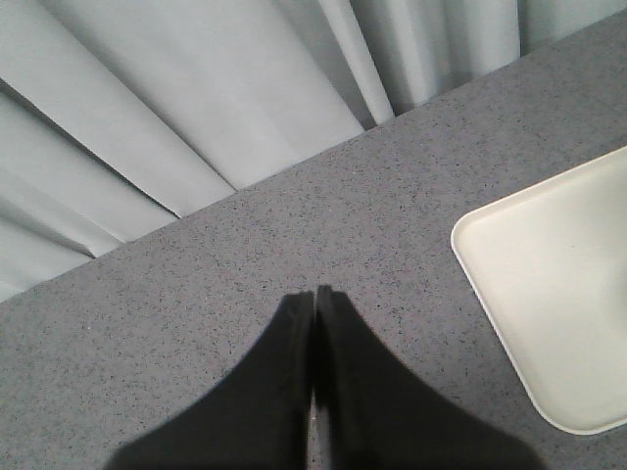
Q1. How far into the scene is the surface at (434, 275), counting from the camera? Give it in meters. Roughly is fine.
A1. 0.49

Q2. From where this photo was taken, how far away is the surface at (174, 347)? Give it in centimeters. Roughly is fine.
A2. 55

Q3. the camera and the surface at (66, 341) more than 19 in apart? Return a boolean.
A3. true

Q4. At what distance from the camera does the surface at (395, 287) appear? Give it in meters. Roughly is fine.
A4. 0.50

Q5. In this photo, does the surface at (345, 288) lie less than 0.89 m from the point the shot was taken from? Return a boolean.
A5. true

